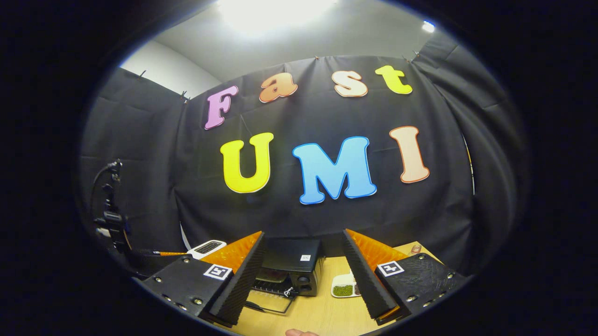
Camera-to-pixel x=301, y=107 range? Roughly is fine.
approximately 65 cm
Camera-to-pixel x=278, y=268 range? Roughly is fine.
approximately 34 cm
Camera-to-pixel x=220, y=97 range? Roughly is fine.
approximately 76 cm
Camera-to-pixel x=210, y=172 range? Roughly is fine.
approximately 73 cm
